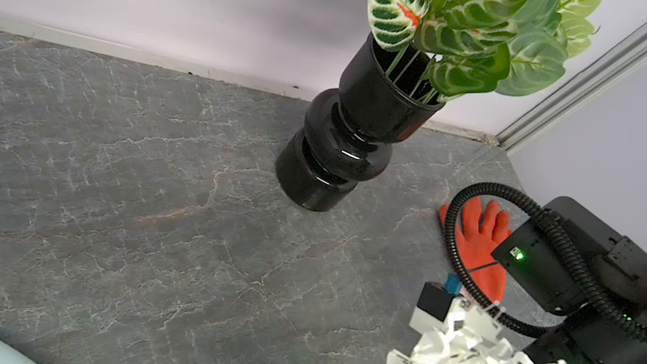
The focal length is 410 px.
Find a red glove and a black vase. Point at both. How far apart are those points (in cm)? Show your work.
Red glove: pixel (481, 232), depth: about 60.7 cm
Black vase: pixel (361, 117), depth: about 36.7 cm
Gap in the image plane: about 25.9 cm
Depth gap = 60.7 - 36.7 = 24.0 cm
Distance = sqrt(gap in the image plane^2 + depth gap^2) = sqrt(25.9^2 + 24.0^2) = 35.3 cm
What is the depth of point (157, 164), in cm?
41.7
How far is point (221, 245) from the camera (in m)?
0.408
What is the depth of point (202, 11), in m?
0.468
